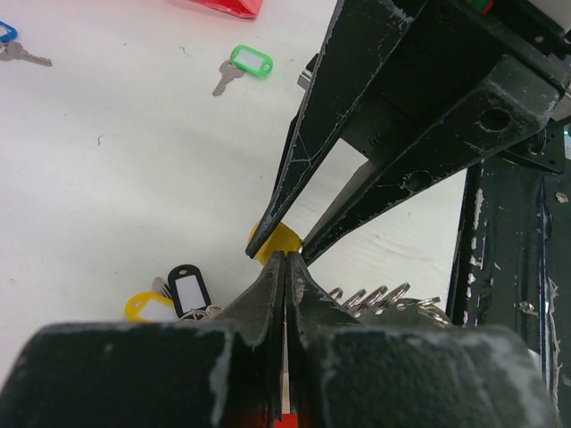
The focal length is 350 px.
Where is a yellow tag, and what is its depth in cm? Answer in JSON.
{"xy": [147, 307], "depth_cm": 22.4}
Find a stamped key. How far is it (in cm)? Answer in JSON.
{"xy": [230, 71], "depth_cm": 34.8}
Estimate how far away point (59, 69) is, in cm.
31.5
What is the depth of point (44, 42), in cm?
32.9
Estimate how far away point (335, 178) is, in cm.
30.2
